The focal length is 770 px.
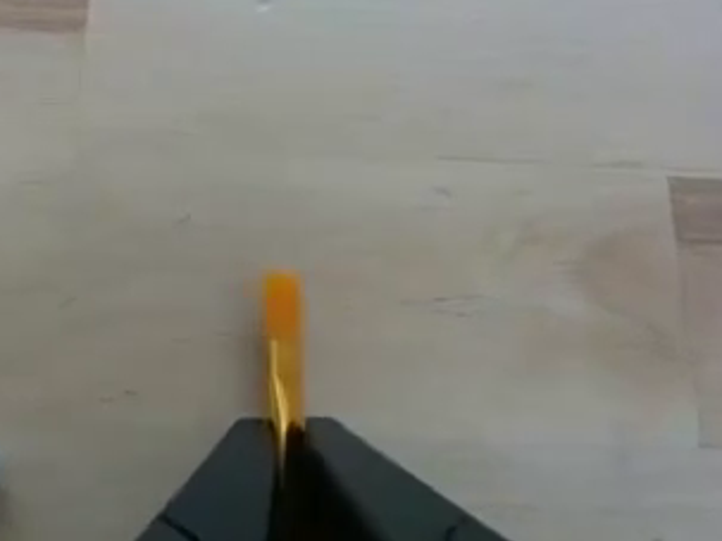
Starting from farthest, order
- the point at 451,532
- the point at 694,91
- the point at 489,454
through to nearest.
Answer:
the point at 694,91 → the point at 489,454 → the point at 451,532

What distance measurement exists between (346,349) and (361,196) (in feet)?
0.075

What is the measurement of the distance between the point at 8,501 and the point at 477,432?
0.064m

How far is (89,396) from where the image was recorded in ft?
0.329

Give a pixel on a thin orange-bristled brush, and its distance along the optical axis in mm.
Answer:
[279, 346], 107 mm

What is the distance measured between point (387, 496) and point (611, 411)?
0.152ft

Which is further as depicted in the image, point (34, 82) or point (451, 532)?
point (34, 82)

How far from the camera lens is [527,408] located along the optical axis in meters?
0.112

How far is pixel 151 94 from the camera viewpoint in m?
0.115

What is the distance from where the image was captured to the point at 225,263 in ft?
0.359

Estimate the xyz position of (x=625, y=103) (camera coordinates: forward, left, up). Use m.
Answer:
(0.129, -0.039, 0.025)

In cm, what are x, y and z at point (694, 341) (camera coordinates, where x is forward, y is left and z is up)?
(12.0, -4.7, -1.0)

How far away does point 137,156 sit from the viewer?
0.111 metres

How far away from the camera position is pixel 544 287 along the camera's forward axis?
11.8 centimetres

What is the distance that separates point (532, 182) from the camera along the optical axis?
12.2cm

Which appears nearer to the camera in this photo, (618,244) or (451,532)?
(451,532)

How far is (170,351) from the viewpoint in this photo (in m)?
0.104

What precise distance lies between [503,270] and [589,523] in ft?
0.120
